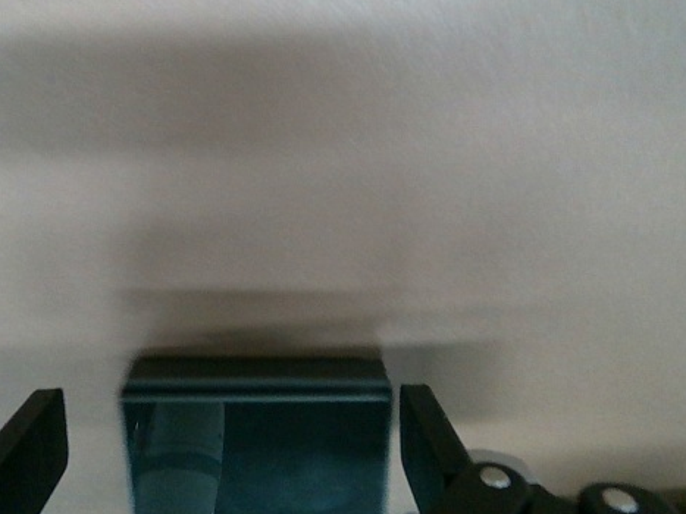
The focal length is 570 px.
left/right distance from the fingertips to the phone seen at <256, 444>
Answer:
right: 0.007 meters
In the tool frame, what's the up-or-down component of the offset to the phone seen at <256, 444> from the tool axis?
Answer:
down: 0.006 meters
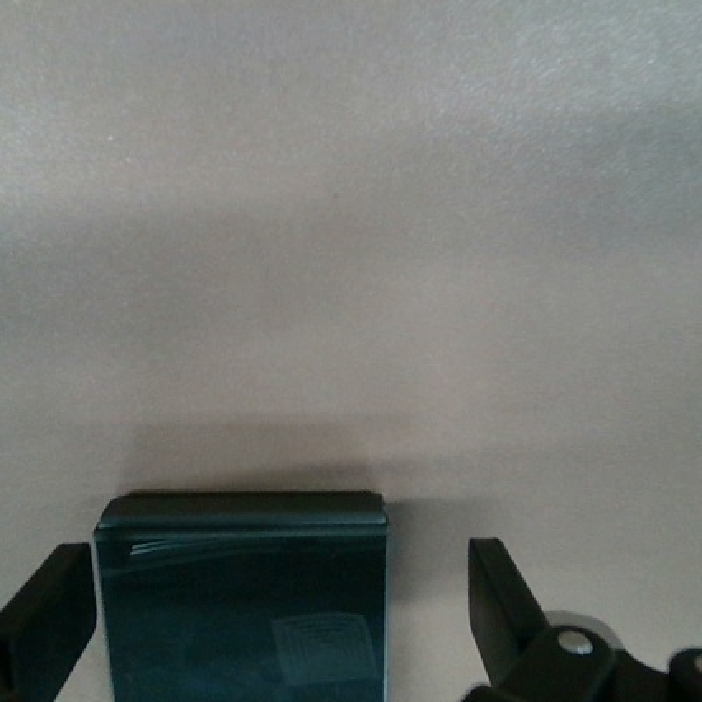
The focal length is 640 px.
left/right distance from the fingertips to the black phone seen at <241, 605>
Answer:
left: 0.009 meters
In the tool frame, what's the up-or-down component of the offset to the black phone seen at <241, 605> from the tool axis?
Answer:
down: 0.007 meters
